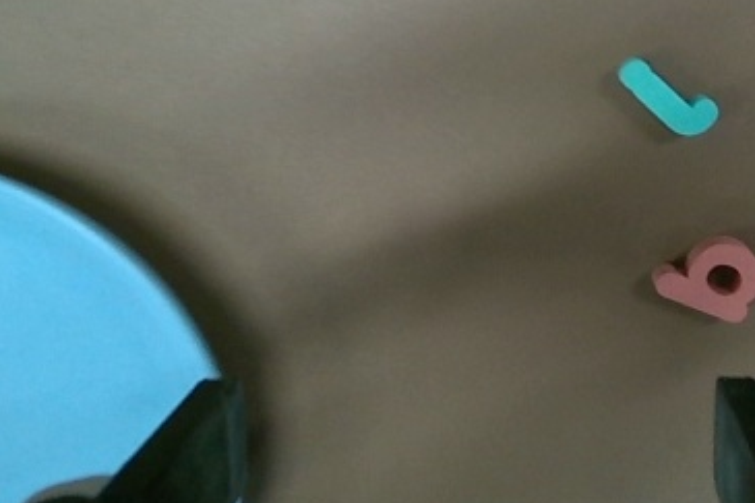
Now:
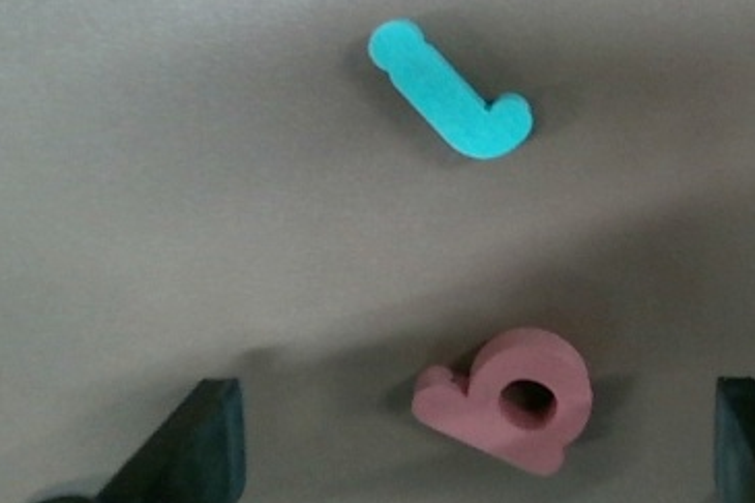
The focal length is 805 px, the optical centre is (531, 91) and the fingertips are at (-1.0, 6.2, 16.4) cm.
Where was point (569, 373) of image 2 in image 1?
[748, 260]
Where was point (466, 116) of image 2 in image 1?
[680, 112]
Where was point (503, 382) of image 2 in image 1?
[708, 268]
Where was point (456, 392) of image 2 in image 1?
[680, 276]
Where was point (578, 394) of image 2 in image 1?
[753, 272]
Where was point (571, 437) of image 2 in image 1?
[751, 298]
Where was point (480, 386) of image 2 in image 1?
[695, 271]
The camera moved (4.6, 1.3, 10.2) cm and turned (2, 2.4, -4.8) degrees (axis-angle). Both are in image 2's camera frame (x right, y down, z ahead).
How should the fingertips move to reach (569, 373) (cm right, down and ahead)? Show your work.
Match in image 1: (748, 260)
Lens distortion: small
Corrected for the turn = (748, 260) rotated by (-2, -2.4, 4.8) degrees = (698, 304)
Parallax in x = 698 − 569 = 129 px
Pixels from centre = 698 − 531 = 167 px
Depth = (focal length × move right − pixels from centre × move ahead) / parallax = (805 × 4.6 − 167 × 10.2) / 129 = (3703 − 1703.4) / 129 = 1999.6 / 129 = 15.5 cm
Right of the camera = (x − centre x) × depth / focal length = (569 − 531) × 15.5 / 805 = 0.7 cm
Down from the camera = (y − centre y) × depth / focal length = (373 − 91) × 15.5 / 805 = 5.4 cm
Offset = (right, down, depth) − fingertips = (0.7, 5.4, 15.5) − (-1.0, 6.2, 16.4) = (1.7, -0.8, -0.9) cm
Between the fingers? yes
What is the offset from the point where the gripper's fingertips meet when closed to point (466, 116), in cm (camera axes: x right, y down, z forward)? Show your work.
Match in image 1: (680, 112)
Lens distortion: small
Corrected for the turn = (680, 112) rotated by (-2, -2.4, 4.8) degrees = (642, 151)
Parallax in x = 642 − 466 = 176 px
Pixels from centre = 642 − 531 = 111 px
Depth = (focal length × move right − pixels from centre × move ahead) / parallax = (805 × 4.6 − 111 × 10.2) / 176 = (3703 − 1132.2) / 176 = 2570.8 / 176 = 14.6 cm
Right of the camera = (x − centre x) × depth / focal length = (466 − 531) × 14.6 / 805 = -1.2 cm
Down from the camera = (y − centre y) × depth / focal length = (116 − 91) × 14.6 / 805 = 0.5 cm
Offset = (right, down, depth) − fingertips = (-1.2, 0.5, 14.6) − (-1.0, 6.2, 16.4) = (-0.2, -5.7, -1.8) cm
Between the fingers? no
